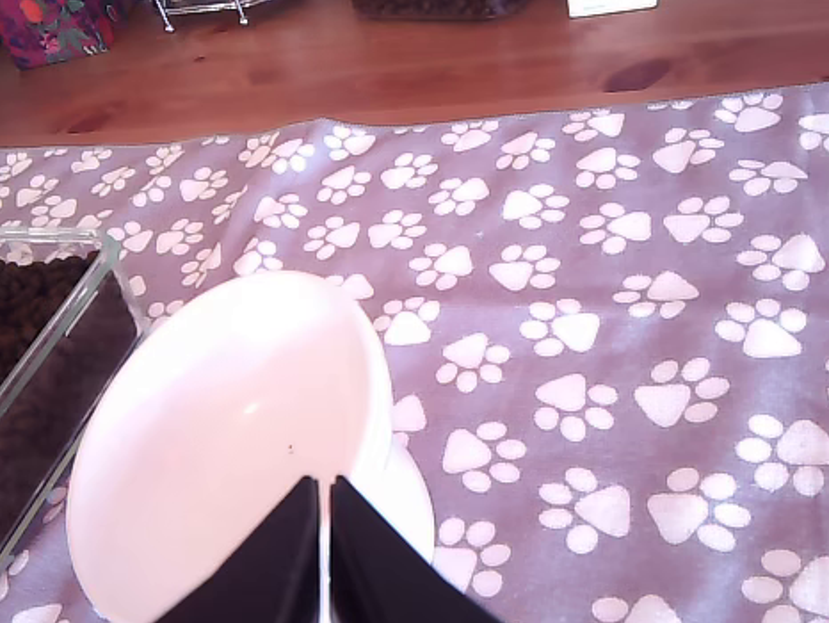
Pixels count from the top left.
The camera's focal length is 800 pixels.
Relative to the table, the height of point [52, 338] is 2.2 inches.
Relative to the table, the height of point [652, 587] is 0.0 inches.
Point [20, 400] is 2.0 inches above the table.
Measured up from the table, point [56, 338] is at 2.2 inches.
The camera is 10.3 inches above the table.
